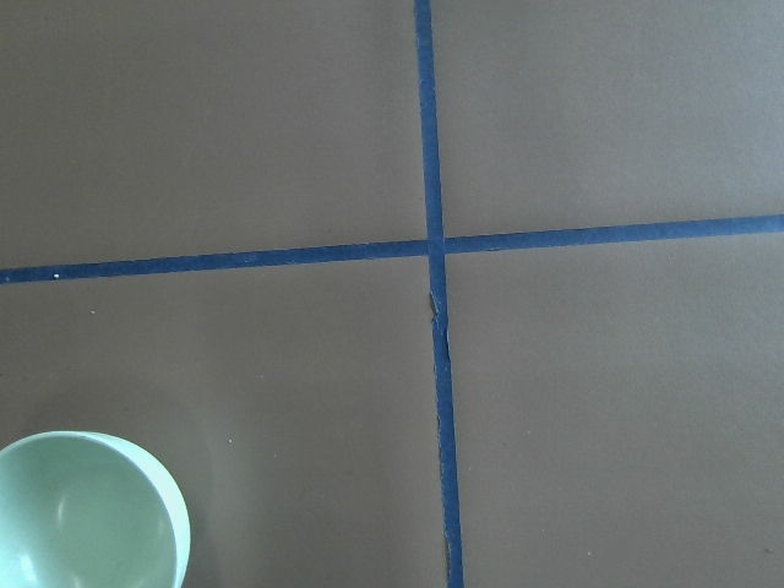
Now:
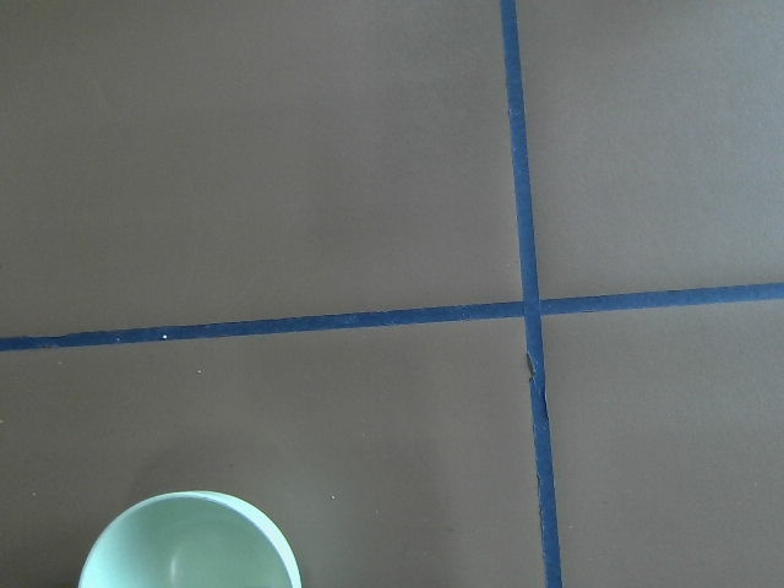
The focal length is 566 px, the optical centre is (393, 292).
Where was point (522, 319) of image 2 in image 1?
[425, 257]
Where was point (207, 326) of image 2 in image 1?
[100, 264]
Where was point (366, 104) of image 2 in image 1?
[269, 31]
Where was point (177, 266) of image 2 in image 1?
[68, 201]
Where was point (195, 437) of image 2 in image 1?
[88, 380]
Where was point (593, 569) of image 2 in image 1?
[491, 511]
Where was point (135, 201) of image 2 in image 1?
[25, 132]
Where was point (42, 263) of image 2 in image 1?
out of view
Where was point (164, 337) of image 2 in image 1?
[56, 276]
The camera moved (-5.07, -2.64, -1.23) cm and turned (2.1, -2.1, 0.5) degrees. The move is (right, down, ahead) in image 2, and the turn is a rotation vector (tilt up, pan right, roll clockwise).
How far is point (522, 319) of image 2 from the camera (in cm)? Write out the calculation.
In image 1: (425, 257)
Lens distortion: small
Corrected for the turn = (425, 257) rotated by (-2.1, 2.1, -0.5) degrees = (446, 277)
Parallax in x = 446 − 522 = -76 px
Pixels from centre = 446 − 393 = 53 px
Depth = (focal length × move right − pixels from centre × move ahead) / parallax = (566 × (-5.07) − 53 × (-1.23)) / (-76) = (-2869.62 − (-65.19)) / (-76) = -2804.43 / (-76) = 36.9 cm
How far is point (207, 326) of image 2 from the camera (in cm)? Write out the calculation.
In image 1: (100, 264)
Lens distortion: small
Corrected for the turn = (100, 264) rotated by (-2.1, 2.1, -0.5) degrees = (126, 288)
Parallax in x = 126 − 207 = -81 px
Pixels from centre = 126 − 393 = -267 px
Depth = (focal length × move right − pixels from centre × move ahead) / parallax = (566 × (-5.07) − (-267) × (-1.23)) / (-81) = (-2869.62 − 328.41) / (-81) = -3198.03 / (-81) = 39.5 cm
